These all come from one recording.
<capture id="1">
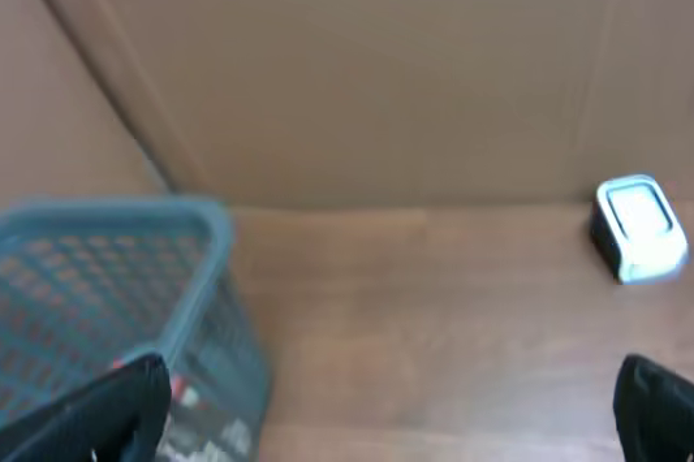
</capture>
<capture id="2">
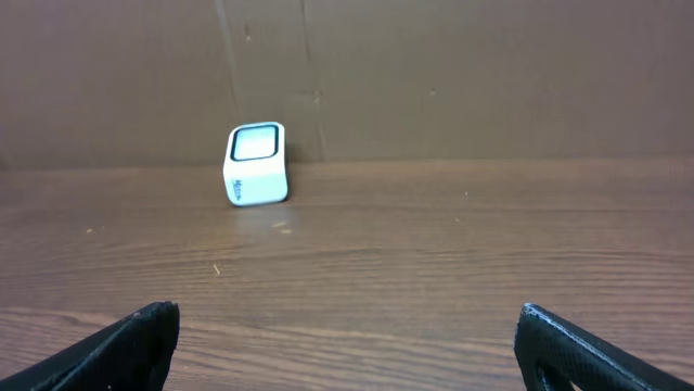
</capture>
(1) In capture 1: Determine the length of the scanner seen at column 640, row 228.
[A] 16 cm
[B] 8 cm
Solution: [A]
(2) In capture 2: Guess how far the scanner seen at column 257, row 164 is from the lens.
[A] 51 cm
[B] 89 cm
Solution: [A]
